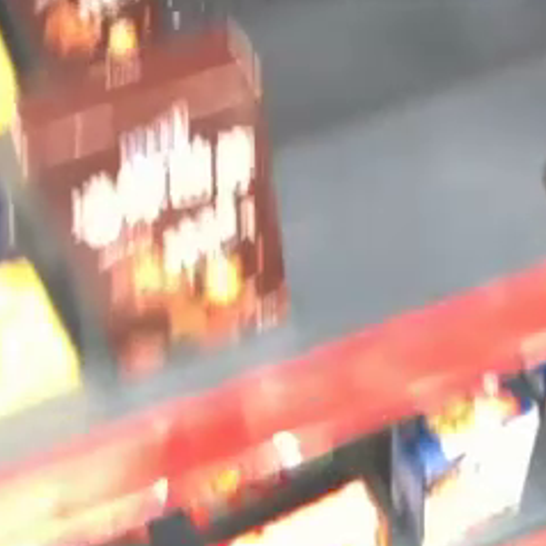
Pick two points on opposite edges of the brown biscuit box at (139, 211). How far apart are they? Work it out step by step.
Actual span ≈ 7.6 cm
Endpoints: (67, 237), (268, 165)
Apparent span = √((268 − 67)² + (237 − 165)²) = 214 px
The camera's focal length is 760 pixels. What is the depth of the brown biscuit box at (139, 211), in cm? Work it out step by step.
Depth = focal length × actual span / apparent span = 760 × 7.6 / 214 = 27.0 cm
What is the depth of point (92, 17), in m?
0.462
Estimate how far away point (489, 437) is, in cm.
57.4
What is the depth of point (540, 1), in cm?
53.6
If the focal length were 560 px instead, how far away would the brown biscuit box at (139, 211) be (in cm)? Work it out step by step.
Depth = focal length × actual span / apparent span = 560 × 7.6 / 214 = 19.9 cm
